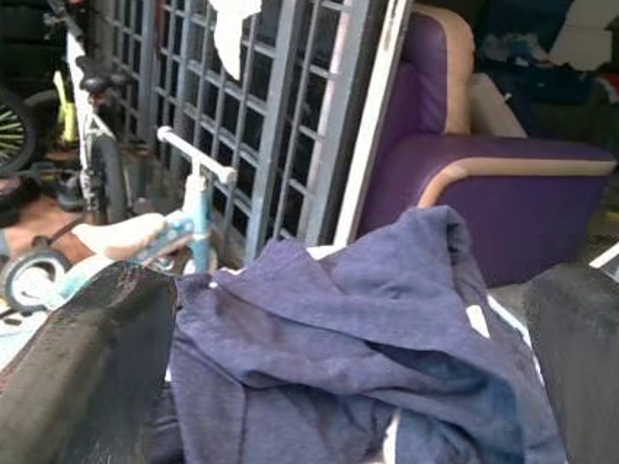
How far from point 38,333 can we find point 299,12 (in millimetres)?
1294

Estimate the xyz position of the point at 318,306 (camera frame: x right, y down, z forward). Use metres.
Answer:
(0.004, 0.038, 0.301)

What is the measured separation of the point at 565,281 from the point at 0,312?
1.530 m

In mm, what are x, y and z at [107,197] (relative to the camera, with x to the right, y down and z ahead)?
(-563, -96, 1639)

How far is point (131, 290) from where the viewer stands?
84mm

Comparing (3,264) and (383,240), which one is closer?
(383,240)

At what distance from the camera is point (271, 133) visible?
138.2 cm

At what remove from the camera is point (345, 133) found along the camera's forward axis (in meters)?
1.281

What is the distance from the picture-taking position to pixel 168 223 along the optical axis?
1445 millimetres

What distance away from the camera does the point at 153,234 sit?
1.411 metres

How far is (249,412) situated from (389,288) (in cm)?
10.7

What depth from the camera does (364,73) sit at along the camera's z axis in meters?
1.263

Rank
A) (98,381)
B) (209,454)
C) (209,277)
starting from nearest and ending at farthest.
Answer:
(98,381)
(209,454)
(209,277)

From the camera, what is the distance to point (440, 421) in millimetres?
264

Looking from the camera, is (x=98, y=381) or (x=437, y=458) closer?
(x=98, y=381)

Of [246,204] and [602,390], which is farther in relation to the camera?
[246,204]

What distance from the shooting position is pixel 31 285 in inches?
55.13

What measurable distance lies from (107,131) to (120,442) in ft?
5.798

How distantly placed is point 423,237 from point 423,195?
3.945 ft

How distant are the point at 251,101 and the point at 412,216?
1.170m

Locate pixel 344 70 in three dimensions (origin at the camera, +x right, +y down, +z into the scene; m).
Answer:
(0.070, -0.328, 1.212)

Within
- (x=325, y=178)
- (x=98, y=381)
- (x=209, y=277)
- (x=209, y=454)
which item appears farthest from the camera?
(x=325, y=178)

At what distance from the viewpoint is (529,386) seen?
0.811ft
